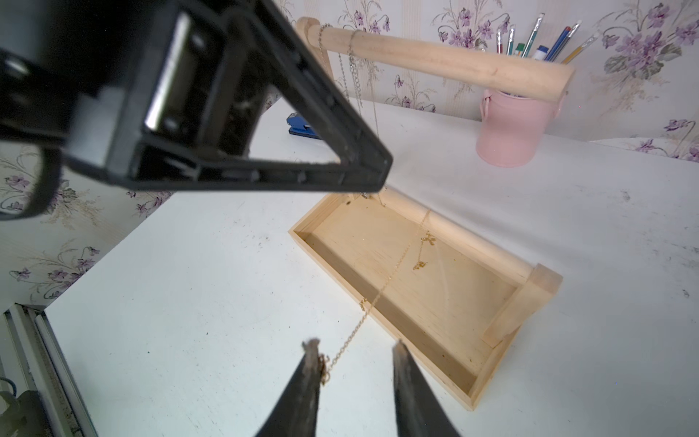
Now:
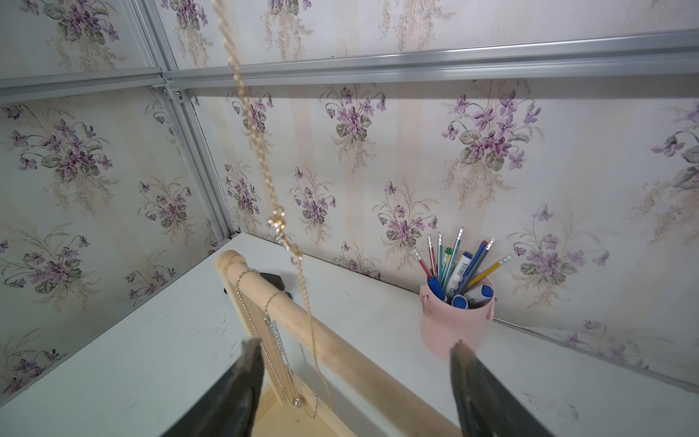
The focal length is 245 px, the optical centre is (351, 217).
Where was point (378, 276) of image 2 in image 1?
[433, 110]
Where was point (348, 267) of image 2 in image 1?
[402, 105]
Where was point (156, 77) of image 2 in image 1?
out of view
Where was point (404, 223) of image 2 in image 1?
[468, 33]
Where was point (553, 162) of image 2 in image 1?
out of view
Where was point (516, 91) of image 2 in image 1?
out of view
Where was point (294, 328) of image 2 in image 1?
[378, 48]
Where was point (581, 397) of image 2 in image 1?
[639, 186]
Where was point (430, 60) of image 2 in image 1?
out of view
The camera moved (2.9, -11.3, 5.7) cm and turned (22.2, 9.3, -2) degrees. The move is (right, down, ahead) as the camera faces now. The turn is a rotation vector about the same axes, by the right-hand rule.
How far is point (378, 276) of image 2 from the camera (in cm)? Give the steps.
Match in image 1: (433, 110)
Lens distortion: small, but non-square pixels can throw off triangulation
Depth ≈ 55.5 cm
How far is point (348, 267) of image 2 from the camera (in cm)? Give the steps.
Match in image 1: (402, 105)
Lens distortion: small, but non-square pixels can throw off triangulation
Depth ≈ 58.6 cm
